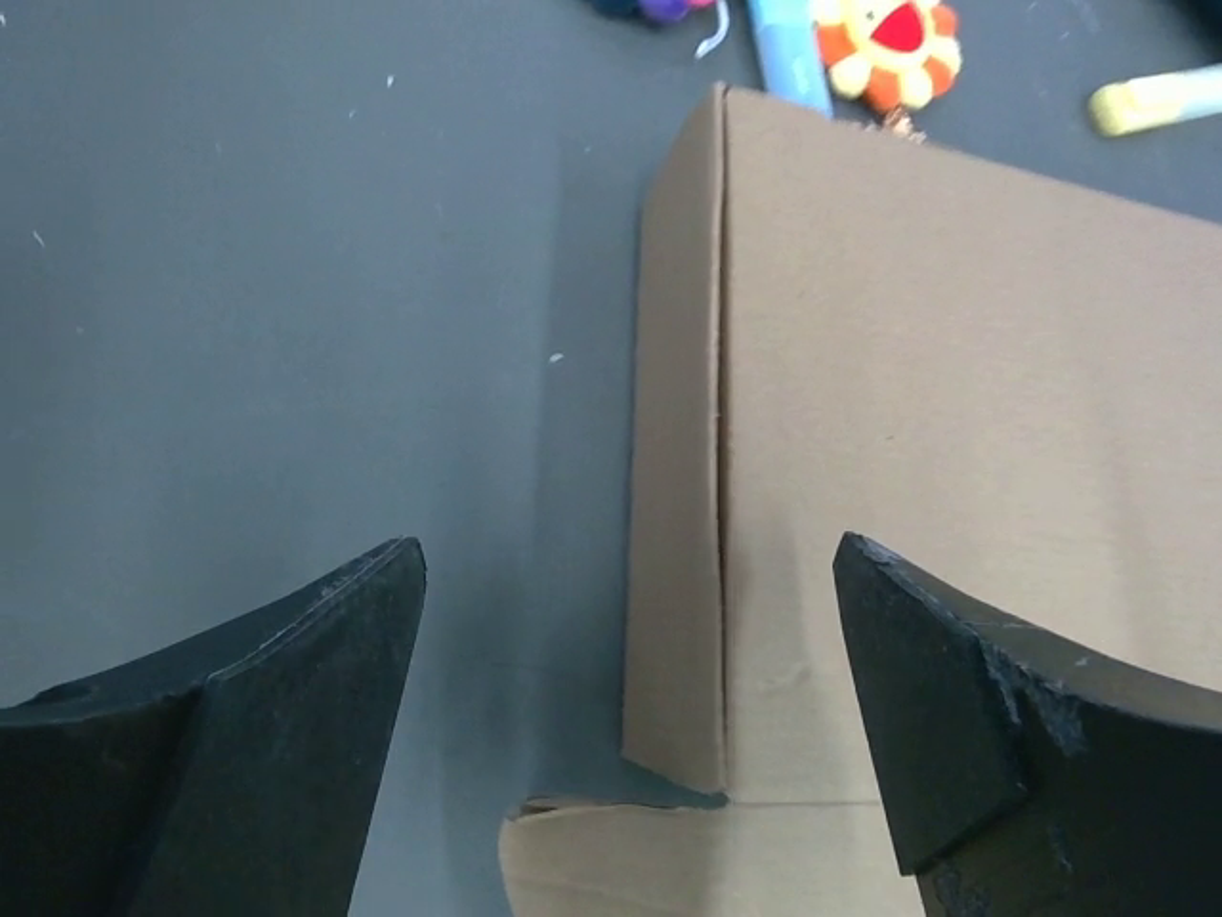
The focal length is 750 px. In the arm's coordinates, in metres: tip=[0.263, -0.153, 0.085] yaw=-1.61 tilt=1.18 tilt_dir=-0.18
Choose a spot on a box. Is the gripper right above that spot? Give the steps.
Box: at (936, 352)
Where the gripper would land: (546, 594)
Offset right in the image ≈ 0.093 m
Offset up in the image ≈ 0.062 m
Image right, in the arm's axes = (cos(yaw), sin(yaw)) = (cos(-1.61), sin(-1.61)) = (-0.039, -0.999)
Image up, in the arm's axes = (-sin(yaw), cos(yaw)) = (0.999, -0.039)
Move = offset right * image right + offset up * image up = 0.093 * (-0.039, -0.999) + 0.062 * (0.999, -0.039) = (0.058, -0.095) m
Target = tip + move = (0.263, -0.153) + (0.058, -0.095) = (0.321, -0.248) m
Distance to move = sqrt(0.058^2 + (-0.095)^2) = 0.111 m
Lined up (within 0.02 m)? 0.111 >= 0.02, so no
